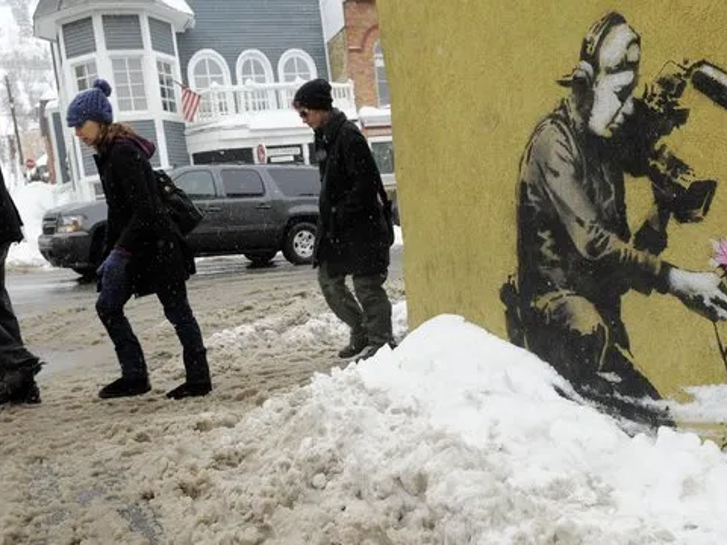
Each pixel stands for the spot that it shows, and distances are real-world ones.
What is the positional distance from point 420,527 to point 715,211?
4.74 feet

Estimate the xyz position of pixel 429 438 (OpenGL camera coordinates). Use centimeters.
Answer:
(24, -60, -269)

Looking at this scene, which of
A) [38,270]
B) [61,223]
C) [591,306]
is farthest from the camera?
[38,270]

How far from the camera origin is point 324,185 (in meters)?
4.85

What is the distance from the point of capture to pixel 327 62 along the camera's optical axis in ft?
83.7

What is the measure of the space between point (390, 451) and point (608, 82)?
1.61 meters

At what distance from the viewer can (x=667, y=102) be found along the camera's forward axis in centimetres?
258

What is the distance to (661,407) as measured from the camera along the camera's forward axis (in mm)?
2671

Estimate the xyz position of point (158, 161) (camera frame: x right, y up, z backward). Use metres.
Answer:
(-6.21, 3.37, -22.26)

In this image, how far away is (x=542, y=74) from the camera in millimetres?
3042

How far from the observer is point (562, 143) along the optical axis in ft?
9.85

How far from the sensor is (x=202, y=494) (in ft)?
10.0

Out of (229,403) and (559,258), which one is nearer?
(559,258)

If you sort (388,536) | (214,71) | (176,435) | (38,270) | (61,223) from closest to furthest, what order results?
(388,536)
(176,435)
(61,223)
(38,270)
(214,71)

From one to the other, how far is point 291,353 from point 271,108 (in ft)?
63.8

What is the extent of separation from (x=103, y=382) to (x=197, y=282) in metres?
6.06

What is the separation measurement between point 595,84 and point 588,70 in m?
0.06

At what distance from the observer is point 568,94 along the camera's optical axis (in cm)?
295

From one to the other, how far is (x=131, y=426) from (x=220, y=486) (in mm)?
1116

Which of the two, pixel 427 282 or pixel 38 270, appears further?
pixel 38 270

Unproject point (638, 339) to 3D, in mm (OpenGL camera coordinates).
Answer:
(1027, -252, -2768)

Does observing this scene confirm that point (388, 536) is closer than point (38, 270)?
Yes

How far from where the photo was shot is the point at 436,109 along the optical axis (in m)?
3.75
